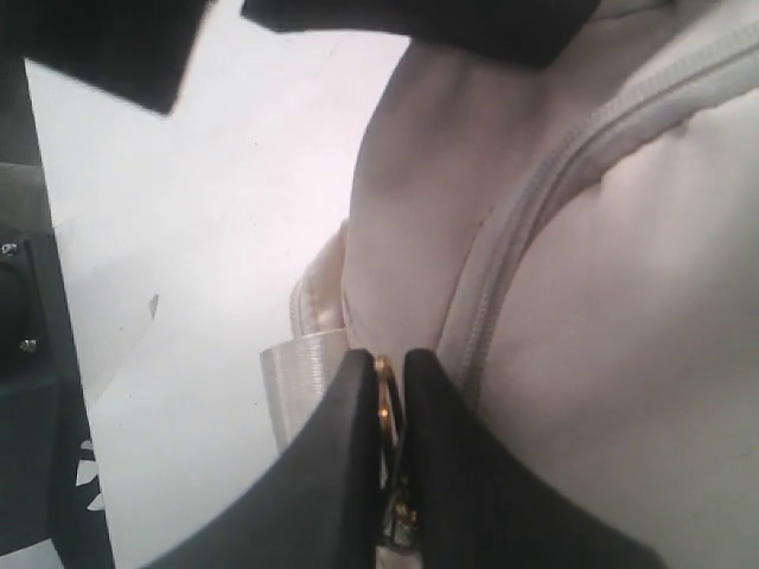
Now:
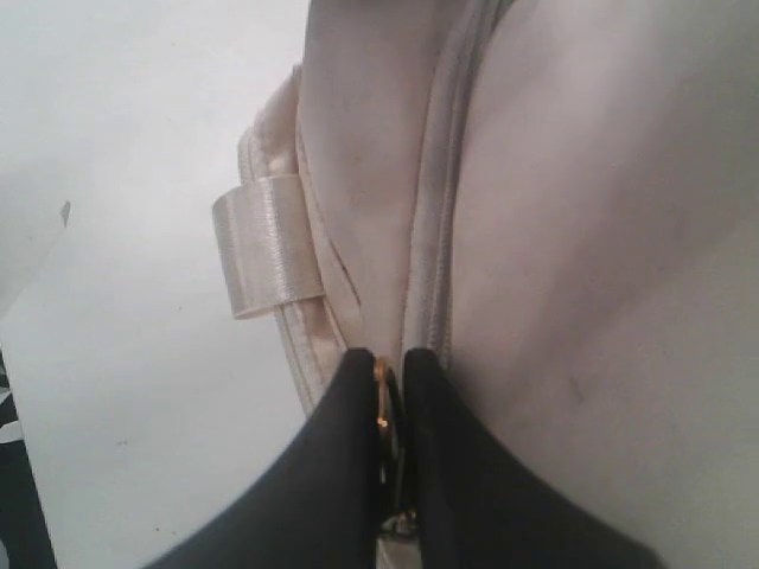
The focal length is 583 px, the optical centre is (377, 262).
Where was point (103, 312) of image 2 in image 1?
[181, 404]
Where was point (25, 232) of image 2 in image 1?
[117, 323]
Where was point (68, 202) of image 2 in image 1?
[156, 294]
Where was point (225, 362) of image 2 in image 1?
hidden
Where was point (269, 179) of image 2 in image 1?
[316, 335]
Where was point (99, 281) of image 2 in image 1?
[178, 373]
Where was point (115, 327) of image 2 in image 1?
[191, 420]
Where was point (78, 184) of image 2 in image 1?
[166, 278]
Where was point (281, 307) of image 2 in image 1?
hidden
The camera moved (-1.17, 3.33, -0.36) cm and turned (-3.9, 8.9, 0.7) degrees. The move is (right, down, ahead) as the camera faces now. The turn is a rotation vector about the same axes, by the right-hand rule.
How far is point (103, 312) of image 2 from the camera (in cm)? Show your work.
Same point in image 1: (181, 404)
Lens distortion: small
With the camera's turn undone = (181, 404) rotated by (3.9, -8.9, -0.7) degrees = (79, 374)
Disparity in y = 374 - 312 = 62 px
Pixels from centre = 374 - 262 = 112 px
Depth = (focal length · move down - pixels from centre · move ahead) / disparity = (583 · 3.33 - 112 · (-0.36)) / 62 = (1941.39 - (-40.32)) / 62 = 1981.71 / 62 = 32.0 cm
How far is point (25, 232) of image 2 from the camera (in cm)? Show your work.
Same point in image 1: (117, 323)
Lens distortion: small
With the camera's turn undone = (117, 323) rotated by (3.9, -8.9, -0.7) degrees = (2, 291)
Disparity in y = 291 - 232 = 59 px
Pixels from centre = 291 - 262 = 29 px
Depth = (focal length · move down - pixels from centre · move ahead) / disparity = (583 · 3.33 - 29 · (-0.36)) / 59 = (1941.39 - (-10.44)) / 59 = 1951.83 / 59 = 33.1 cm
